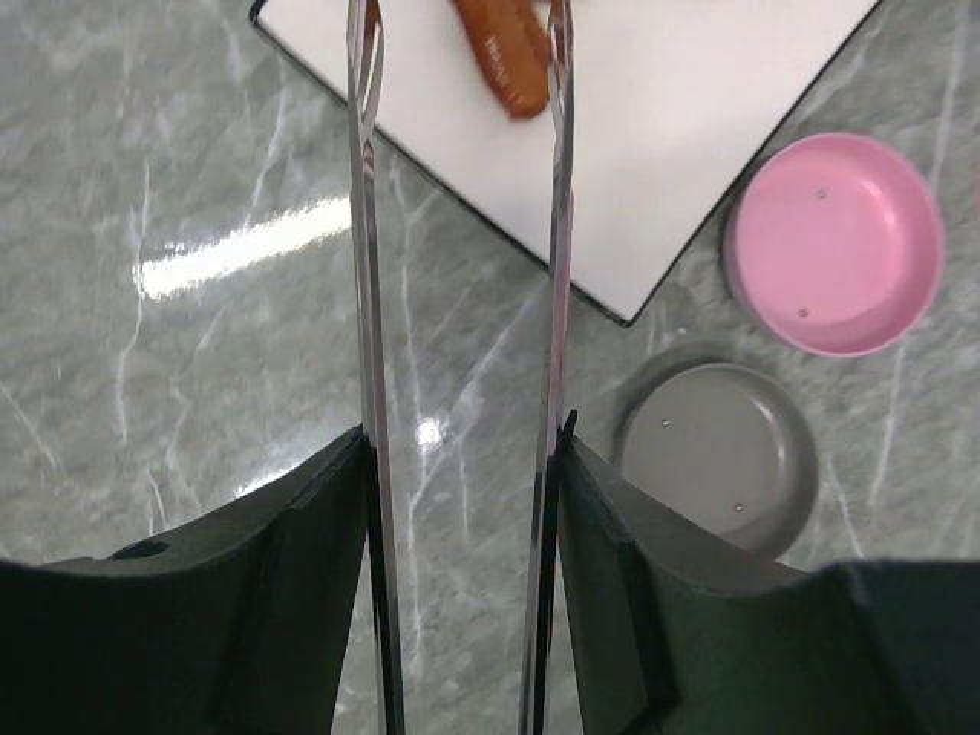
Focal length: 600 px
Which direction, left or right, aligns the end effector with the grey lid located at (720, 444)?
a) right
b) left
a)
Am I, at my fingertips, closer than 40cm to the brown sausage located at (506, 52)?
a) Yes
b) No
a)
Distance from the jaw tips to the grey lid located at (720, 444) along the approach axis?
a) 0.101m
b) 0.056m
a)
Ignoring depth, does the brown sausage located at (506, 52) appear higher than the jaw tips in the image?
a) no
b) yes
b)
